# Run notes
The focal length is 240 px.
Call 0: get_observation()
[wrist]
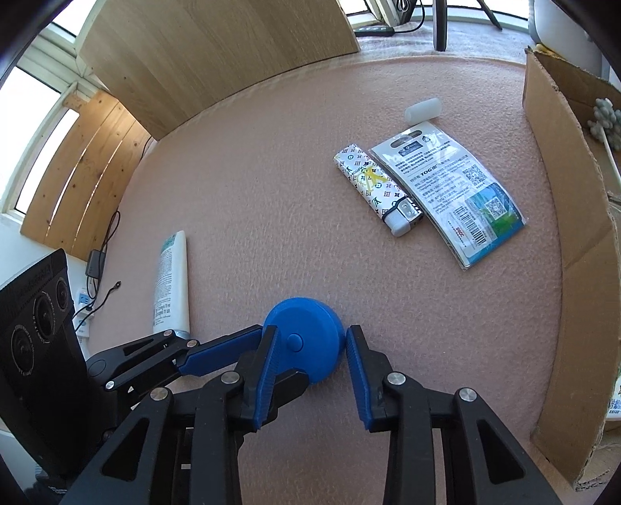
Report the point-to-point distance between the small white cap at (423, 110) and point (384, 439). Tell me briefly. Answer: The small white cap at (423, 110) and point (384, 439) are 0.226m apart.
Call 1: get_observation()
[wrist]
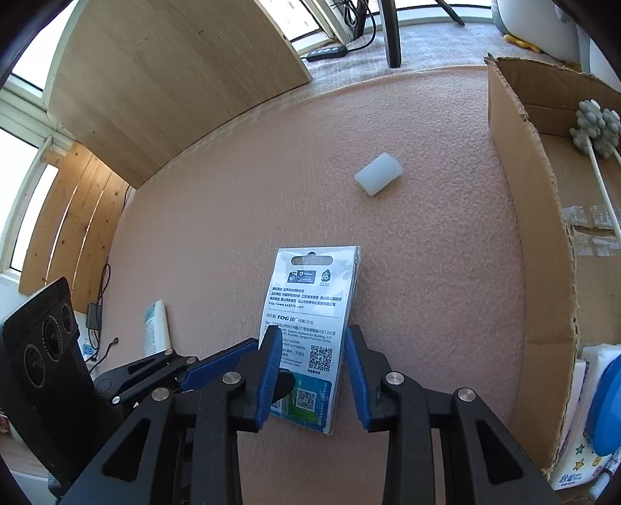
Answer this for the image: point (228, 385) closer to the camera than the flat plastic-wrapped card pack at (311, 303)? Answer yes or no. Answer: Yes.
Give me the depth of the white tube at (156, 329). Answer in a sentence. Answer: The white tube at (156, 329) appears at a camera distance of 0.214m.
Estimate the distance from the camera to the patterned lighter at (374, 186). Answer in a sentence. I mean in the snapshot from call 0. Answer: Along the camera's viewing axis, the patterned lighter at (374, 186) is 0.149m out.
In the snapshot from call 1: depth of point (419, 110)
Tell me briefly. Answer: The distance from the camera to point (419, 110) is 0.164m.
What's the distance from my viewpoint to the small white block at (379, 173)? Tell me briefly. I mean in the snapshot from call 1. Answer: The small white block at (379, 173) sits 0.151m from the camera.
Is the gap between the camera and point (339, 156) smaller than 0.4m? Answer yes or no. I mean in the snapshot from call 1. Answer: Yes.
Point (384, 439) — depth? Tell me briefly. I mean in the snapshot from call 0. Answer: Point (384, 439) lies at roughly 0.101m from the camera.
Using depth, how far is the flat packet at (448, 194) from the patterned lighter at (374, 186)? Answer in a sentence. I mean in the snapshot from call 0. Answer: The distance from the flat packet at (448, 194) to the patterned lighter at (374, 186) is 0.048m.
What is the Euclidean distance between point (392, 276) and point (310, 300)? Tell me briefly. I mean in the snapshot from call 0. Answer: Going straight from point (392, 276) to point (310, 300) covers 0.050m.
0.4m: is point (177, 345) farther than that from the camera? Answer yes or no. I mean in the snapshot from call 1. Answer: No.
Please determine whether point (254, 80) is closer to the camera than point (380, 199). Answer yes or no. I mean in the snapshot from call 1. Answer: No.
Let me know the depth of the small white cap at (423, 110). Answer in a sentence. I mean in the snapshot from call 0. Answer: In camera coordinates, the small white cap at (423, 110) has a depth of 0.149m.
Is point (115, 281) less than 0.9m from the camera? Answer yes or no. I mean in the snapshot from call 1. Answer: Yes.
